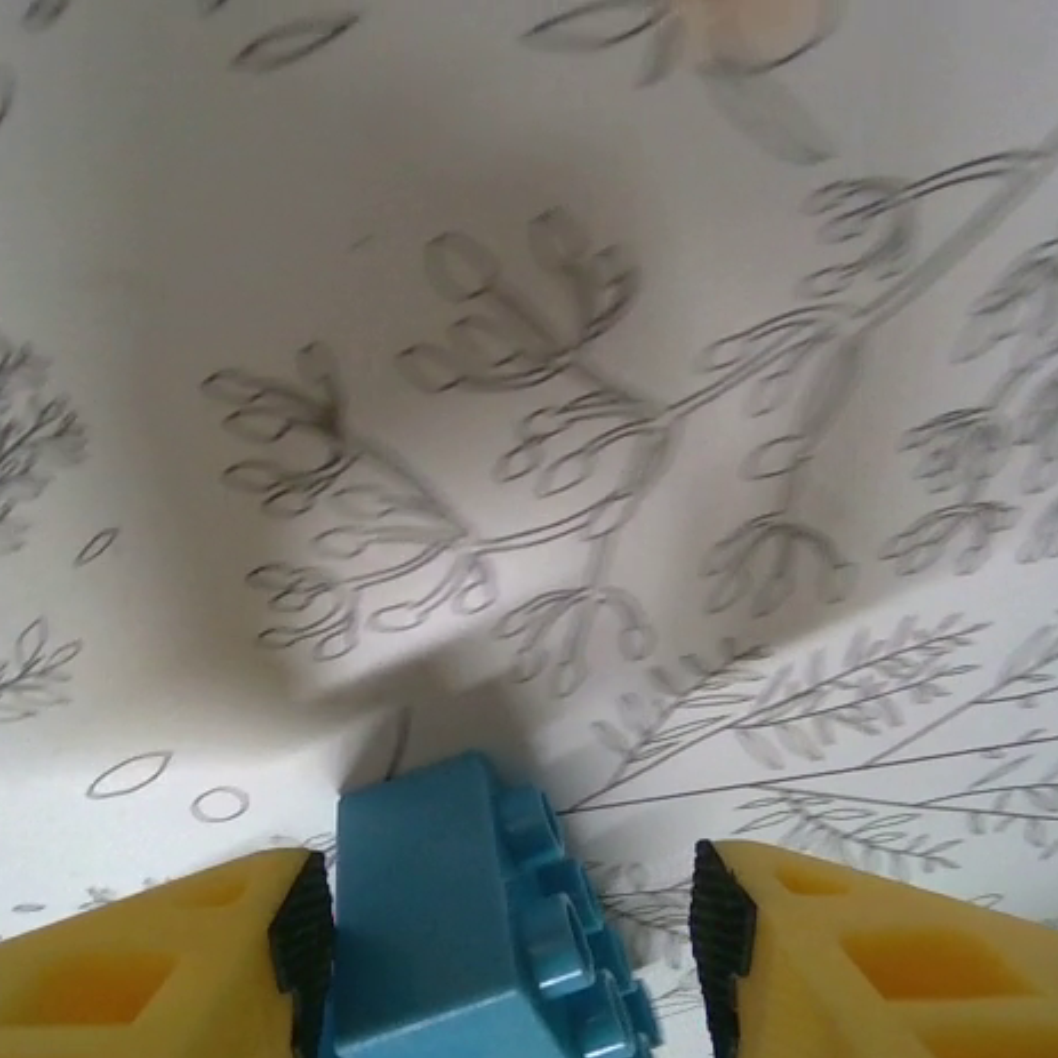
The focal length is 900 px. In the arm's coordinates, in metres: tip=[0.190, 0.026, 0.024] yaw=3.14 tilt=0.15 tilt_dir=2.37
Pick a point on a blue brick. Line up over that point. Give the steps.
Blue brick: pixel (451, 992)
Going straight down, the gripper lands at: (513, 885)
Gap right in the image ≈ -0.007 m
Gap up in the image ≈ -0.004 m
Image right, in the arm's axes = (cos(yaw), sin(yaw)) = (cos(3.14), sin(3.14)) = (-1.000, 0.002)
Image up, in the arm's axes = (-sin(yaw), cos(yaw)) = (-0.002, -1.000)
Move = gap right * image right + gap up * image up = -0.007 * (-1.000, 0.002) + (-0.004) * (-0.002, -1.000) = (0.007, 0.004) m
New position = tip + move = (0.190, 0.026) + (0.007, 0.004) = (0.197, 0.030) m
Length of the move = sqrt(0.007^2 + 0.004^2) = 0.008 m
Lined up before the move (within 0.02 m)? 0.008 < 0.02, so yes
